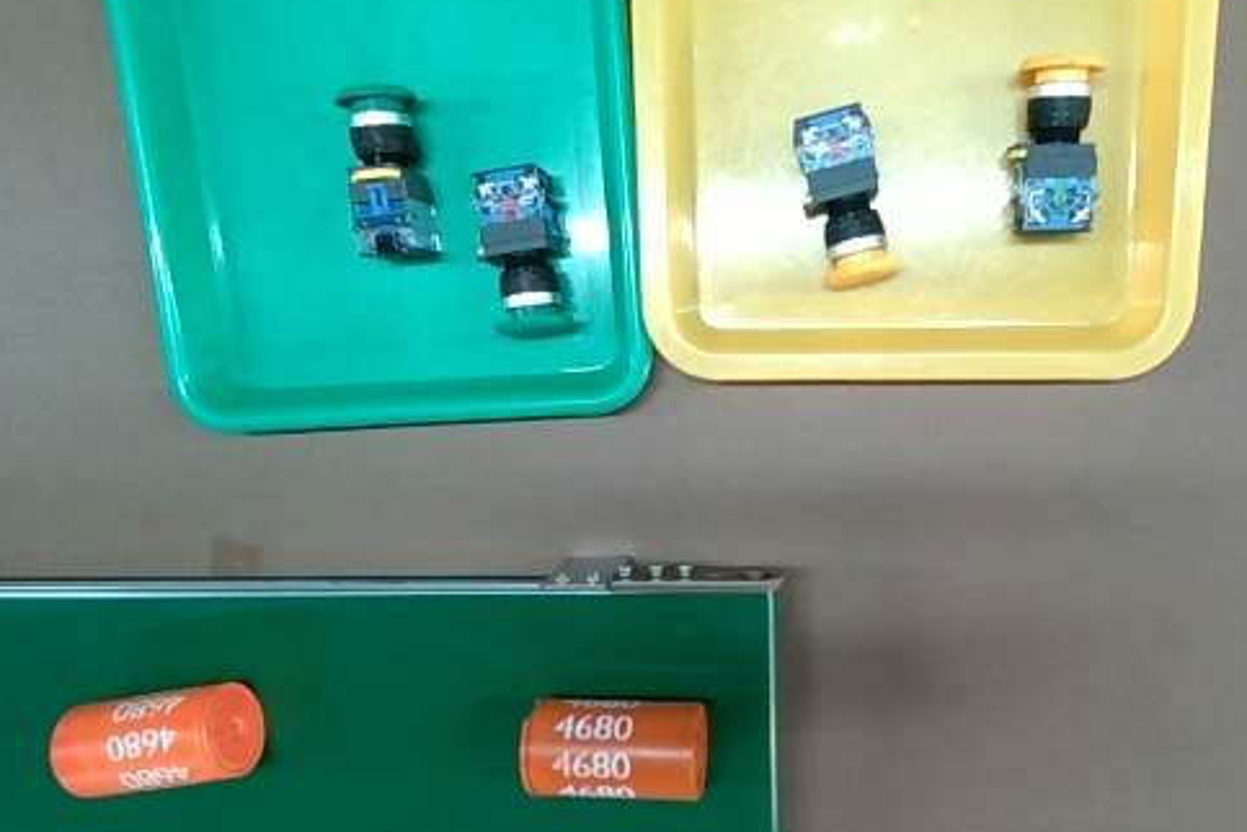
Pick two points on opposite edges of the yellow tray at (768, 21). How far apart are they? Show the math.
Actual span ≈ 26.6 cm
Edges: (638, 149), (1206, 149)
Span in the image = 1206 - 638 = 568 px
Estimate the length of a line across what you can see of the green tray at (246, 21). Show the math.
Actual span ≈ 24.9 cm
Edges: (137, 178), (632, 153)
Span in the image = sqrt((632 - 137)^2 + (178 - 153)^2) = 496 px
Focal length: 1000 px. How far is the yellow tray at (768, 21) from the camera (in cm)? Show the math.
Depth = focal length * actual span / span in the image = 1000 * 26.6 / 568 = 46.8 cm
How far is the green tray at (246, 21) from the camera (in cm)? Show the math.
Depth = focal length * actual span / span in the image = 1000 * 24.9 / 496 = 50.2 cm
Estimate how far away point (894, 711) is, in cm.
55.2
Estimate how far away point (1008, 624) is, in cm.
53.7
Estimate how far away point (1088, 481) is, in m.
0.52
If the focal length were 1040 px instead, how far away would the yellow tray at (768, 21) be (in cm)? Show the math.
Depth = focal length * actual span / span in the image = 1040 * 26.6 / 568 = 48.7 cm
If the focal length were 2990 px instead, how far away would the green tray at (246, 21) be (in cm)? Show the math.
Depth = focal length * actual span / span in the image = 2990 * 24.9 / 496 = 150.1 cm
